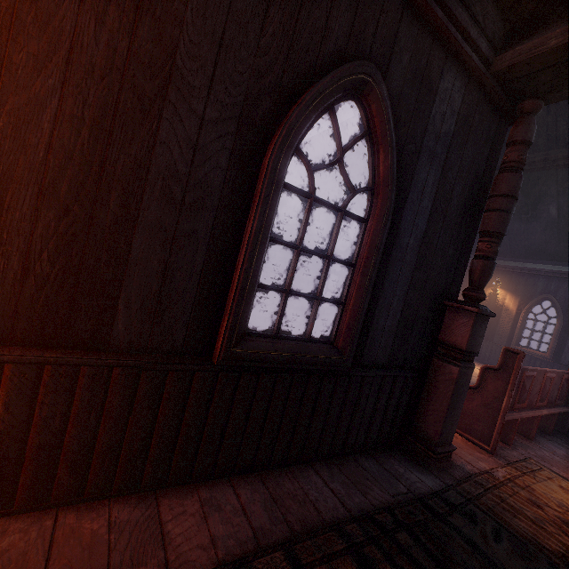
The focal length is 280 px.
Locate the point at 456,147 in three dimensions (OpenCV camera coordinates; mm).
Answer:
(1665, -1330, 2754)

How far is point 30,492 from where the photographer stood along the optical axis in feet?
4.78

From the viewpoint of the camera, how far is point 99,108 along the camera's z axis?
1.36m

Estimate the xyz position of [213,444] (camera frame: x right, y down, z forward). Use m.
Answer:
(-0.48, 1.09, 1.94)

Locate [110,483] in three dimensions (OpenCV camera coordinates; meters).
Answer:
(-1.01, 1.15, 1.65)

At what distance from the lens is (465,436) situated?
3740 millimetres

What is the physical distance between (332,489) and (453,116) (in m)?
3.41

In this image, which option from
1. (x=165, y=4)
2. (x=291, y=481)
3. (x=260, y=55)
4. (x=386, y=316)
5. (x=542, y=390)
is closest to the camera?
(x=165, y=4)

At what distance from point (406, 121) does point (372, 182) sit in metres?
0.61

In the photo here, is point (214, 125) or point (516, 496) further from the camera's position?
point (516, 496)

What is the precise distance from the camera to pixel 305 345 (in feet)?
7.16

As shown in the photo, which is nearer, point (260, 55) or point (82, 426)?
point (82, 426)

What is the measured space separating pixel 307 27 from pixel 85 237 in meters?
1.84

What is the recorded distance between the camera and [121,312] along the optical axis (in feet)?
5.11

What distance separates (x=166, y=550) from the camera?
57.6 inches

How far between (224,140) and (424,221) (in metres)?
2.00

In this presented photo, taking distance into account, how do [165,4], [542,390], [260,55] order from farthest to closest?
[542,390], [260,55], [165,4]

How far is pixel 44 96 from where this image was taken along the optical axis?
4.12 feet

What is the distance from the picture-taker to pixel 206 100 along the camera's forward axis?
1.58 metres

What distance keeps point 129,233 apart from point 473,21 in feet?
10.8

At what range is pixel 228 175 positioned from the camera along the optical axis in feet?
5.62

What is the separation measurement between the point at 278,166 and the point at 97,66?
3.25 ft

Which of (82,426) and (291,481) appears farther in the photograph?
(291,481)
